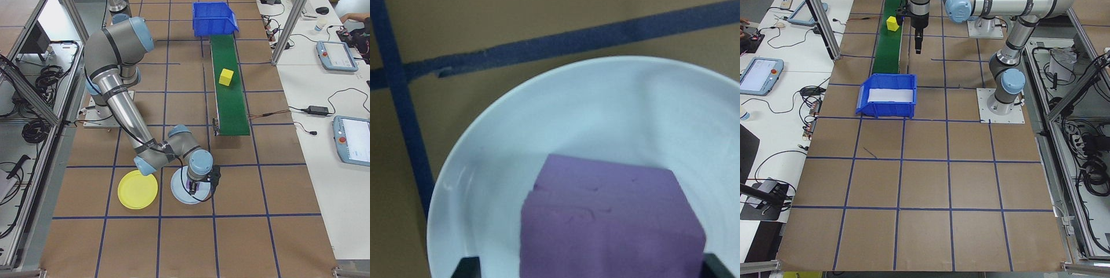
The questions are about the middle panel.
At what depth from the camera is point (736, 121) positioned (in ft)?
0.53

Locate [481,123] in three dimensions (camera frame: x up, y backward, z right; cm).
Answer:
(0.7, -16.8, -3.4)

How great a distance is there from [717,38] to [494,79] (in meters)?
0.10

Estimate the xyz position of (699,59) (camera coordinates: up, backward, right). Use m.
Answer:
(0.036, -0.162, 0.065)

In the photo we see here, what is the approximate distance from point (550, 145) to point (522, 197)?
30 mm

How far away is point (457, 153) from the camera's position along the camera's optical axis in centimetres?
17.1

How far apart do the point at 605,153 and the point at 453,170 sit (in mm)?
74

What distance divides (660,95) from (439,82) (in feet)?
0.35

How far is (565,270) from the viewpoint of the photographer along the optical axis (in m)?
0.13

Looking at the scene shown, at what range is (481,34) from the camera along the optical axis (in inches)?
6.74

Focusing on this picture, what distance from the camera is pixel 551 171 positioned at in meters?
0.16

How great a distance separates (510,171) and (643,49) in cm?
8.6

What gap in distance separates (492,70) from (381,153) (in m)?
0.07

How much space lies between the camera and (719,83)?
0.15 meters

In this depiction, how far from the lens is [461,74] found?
0.18 m

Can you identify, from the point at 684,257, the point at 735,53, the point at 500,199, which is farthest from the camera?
the point at 500,199

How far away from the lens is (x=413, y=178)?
0.633 feet

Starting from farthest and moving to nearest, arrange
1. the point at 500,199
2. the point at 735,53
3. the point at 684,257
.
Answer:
the point at 500,199, the point at 735,53, the point at 684,257

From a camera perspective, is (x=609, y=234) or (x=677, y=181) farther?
(x=677, y=181)

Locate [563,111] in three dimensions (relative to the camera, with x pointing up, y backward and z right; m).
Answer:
(0.013, -0.169, 0.004)

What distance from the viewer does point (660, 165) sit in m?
0.17

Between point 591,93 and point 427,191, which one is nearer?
point 591,93

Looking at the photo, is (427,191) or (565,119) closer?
(565,119)
